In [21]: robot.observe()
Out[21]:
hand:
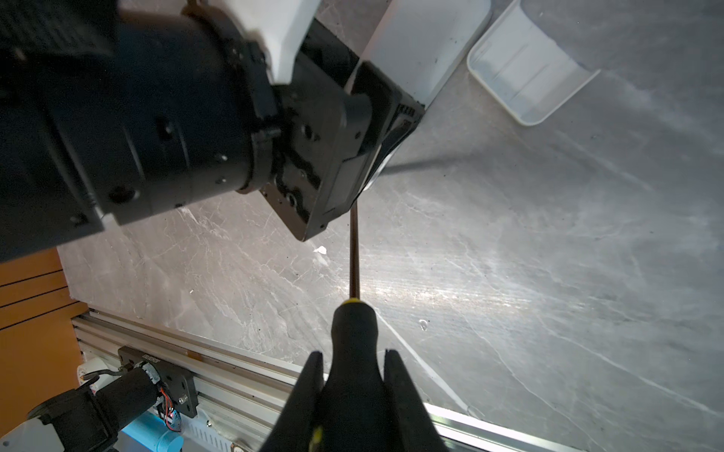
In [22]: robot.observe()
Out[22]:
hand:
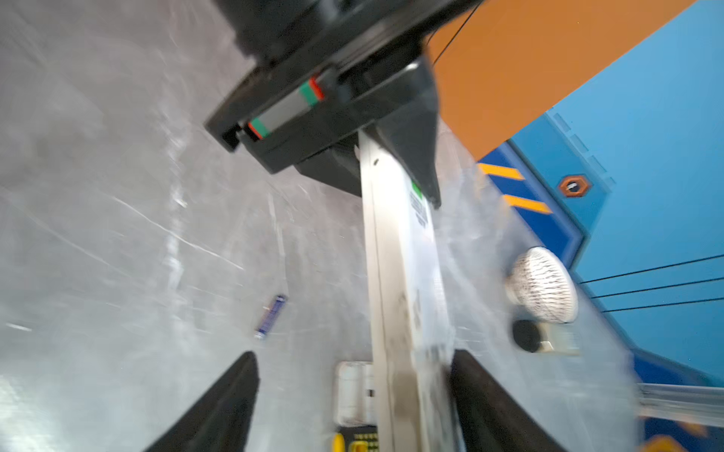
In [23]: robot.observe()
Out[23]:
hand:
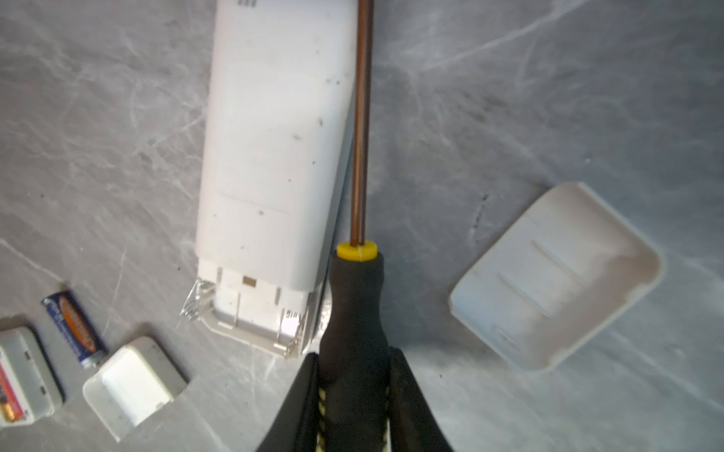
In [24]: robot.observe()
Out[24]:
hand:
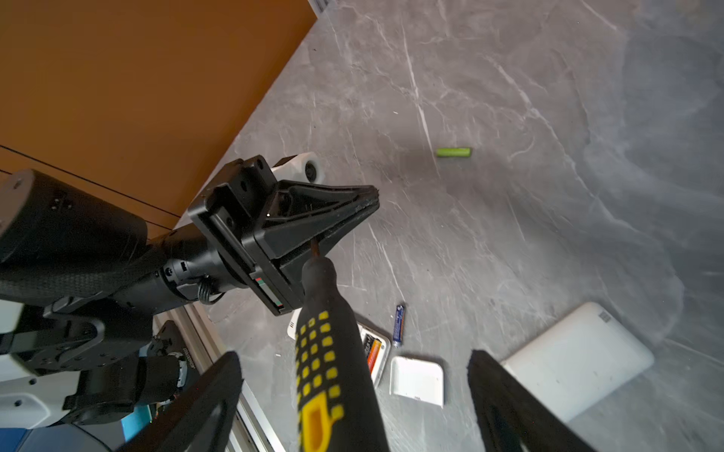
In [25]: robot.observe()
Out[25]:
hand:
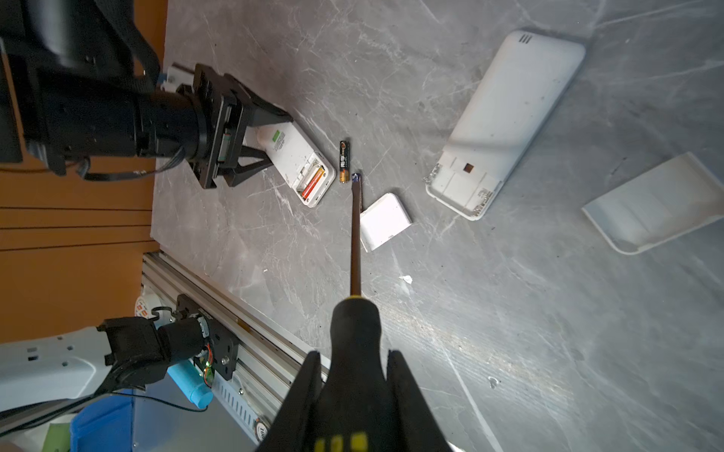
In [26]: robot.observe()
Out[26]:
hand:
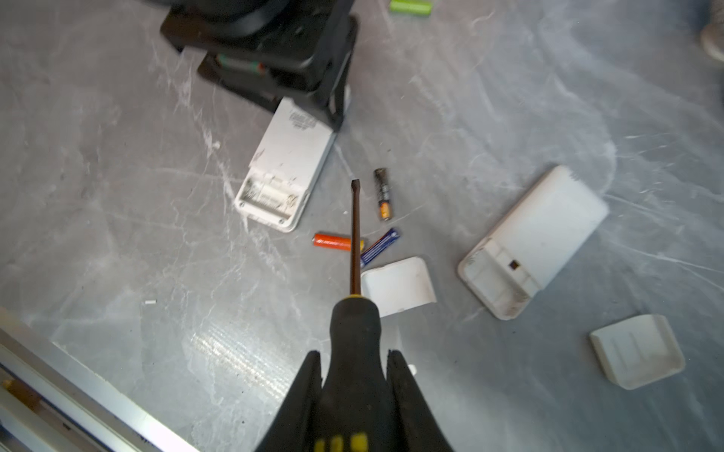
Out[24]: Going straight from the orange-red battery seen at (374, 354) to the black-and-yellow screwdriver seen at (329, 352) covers 233 mm.
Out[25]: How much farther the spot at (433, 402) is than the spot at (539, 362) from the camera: 44 mm.
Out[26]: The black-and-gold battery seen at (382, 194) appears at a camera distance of 225 mm.
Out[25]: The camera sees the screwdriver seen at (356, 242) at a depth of 139 mm.
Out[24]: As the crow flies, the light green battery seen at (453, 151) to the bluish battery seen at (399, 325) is 222 mm.
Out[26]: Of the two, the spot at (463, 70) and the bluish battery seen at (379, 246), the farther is the spot at (463, 70).
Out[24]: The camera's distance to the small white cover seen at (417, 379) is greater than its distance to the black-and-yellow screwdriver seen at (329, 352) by 187 mm.
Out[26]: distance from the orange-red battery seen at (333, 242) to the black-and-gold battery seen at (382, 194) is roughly 58 mm
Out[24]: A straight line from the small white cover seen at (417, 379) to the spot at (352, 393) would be 238 mm long.
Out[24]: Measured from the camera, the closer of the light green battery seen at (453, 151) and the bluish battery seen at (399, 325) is the bluish battery.
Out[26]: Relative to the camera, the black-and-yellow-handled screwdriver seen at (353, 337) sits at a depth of 85 mm.
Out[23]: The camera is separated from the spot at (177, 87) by 111 mm.
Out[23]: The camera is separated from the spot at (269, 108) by 87 mm.
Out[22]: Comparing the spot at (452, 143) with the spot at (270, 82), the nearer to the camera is the spot at (270, 82).
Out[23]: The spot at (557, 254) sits 89 mm from the camera.
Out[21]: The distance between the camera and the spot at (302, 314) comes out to 254 mm.
